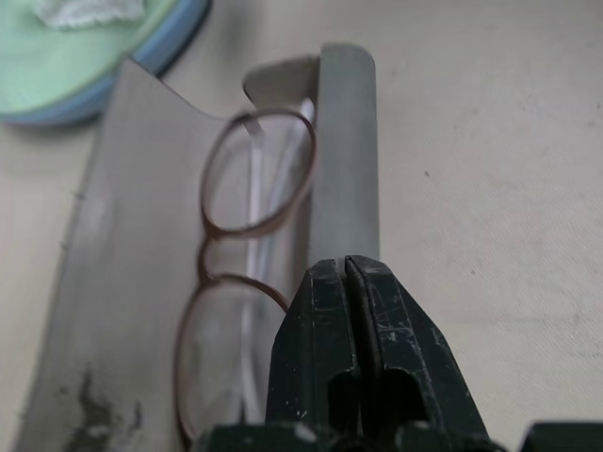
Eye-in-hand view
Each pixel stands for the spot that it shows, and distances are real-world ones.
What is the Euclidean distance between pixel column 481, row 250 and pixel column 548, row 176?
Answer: Straight line: 0.03 metres.
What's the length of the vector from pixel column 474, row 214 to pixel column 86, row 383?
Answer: The distance is about 0.13 metres.
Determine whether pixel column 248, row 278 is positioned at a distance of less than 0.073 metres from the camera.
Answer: No
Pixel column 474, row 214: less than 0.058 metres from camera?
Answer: No
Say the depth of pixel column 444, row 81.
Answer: The camera is 0.13 metres from pixel column 444, row 81.
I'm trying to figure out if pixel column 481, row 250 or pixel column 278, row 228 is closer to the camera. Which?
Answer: Pixel column 481, row 250 is the nearer one.
